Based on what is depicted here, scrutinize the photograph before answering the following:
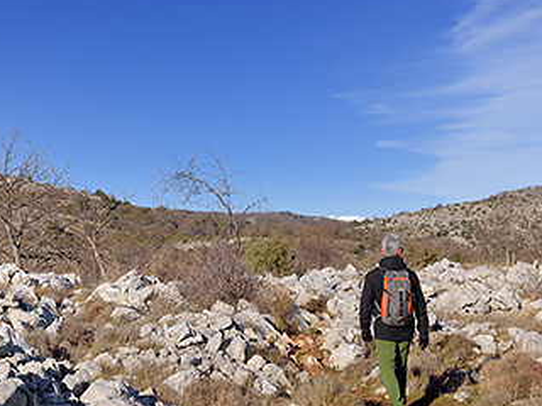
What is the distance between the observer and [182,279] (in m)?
12.1

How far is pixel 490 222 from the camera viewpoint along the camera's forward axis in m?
44.2

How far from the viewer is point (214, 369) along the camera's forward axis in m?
8.45

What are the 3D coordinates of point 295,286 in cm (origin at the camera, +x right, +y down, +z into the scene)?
(47, 176, 1302)

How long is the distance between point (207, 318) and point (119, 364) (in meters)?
2.10

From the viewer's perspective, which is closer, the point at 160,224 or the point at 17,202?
the point at 17,202

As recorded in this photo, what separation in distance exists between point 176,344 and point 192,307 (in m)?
1.94

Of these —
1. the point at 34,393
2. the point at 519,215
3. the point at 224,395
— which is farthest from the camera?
the point at 519,215

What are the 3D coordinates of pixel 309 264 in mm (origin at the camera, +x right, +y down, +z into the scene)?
(1146, 1992, 19995)

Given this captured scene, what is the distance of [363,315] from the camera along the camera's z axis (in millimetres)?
7358

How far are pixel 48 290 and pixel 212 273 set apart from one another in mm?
3528

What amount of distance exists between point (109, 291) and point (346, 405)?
5302 millimetres

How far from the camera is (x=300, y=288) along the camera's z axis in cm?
1285

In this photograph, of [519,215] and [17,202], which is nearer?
[17,202]

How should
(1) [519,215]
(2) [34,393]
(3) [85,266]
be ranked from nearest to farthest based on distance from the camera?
1. (2) [34,393]
2. (3) [85,266]
3. (1) [519,215]

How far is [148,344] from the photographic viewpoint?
8899mm

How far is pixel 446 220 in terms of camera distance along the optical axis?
51960mm

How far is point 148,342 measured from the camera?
8930 millimetres

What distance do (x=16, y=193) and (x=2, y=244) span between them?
2647 mm

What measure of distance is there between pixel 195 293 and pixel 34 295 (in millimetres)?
3113

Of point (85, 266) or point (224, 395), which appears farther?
point (85, 266)

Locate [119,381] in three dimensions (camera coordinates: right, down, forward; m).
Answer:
(-1.71, 2.02, 6.71)

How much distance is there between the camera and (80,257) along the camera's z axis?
66.9 feet
